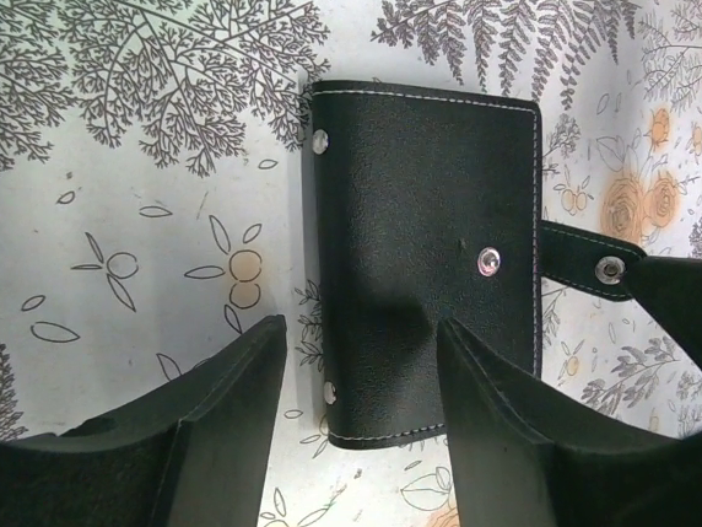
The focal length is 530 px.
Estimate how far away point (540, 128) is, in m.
0.18
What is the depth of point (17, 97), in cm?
11.1
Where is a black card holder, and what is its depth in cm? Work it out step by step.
Location: (426, 166)
Edge pixels: (426, 89), (426, 437)
Span in pixels = 437 - 89 = 348 px
True span ≈ 10.6 cm
Distance from the camera = focal length * true span / span in pixels = 530 * 10.6 / 348 = 16.1 cm
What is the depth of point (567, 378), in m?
0.24
